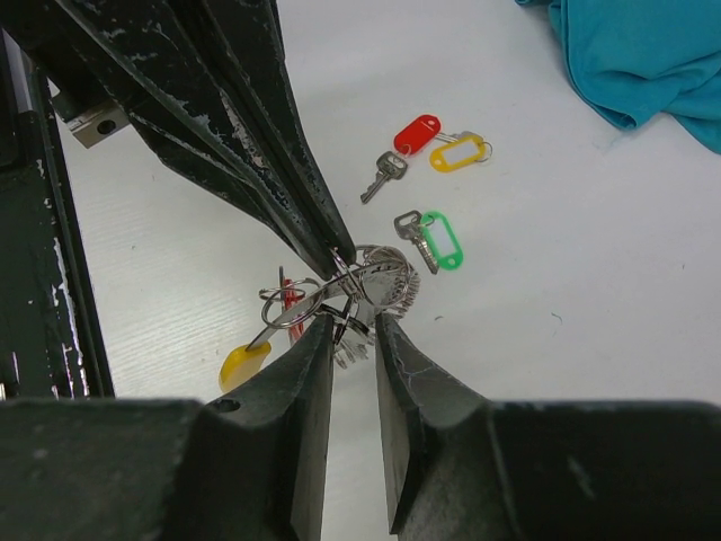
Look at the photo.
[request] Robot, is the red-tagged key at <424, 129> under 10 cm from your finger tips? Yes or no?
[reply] No
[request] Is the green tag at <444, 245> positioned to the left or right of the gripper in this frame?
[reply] right
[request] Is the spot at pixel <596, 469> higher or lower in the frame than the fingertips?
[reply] Lower
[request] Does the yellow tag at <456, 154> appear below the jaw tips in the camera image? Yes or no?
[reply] No
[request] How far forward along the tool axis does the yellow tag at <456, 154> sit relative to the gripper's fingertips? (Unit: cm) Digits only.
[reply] 22.0
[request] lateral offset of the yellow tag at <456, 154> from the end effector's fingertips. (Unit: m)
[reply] 0.082 to the right
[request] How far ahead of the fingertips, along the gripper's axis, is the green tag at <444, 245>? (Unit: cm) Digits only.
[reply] 14.5
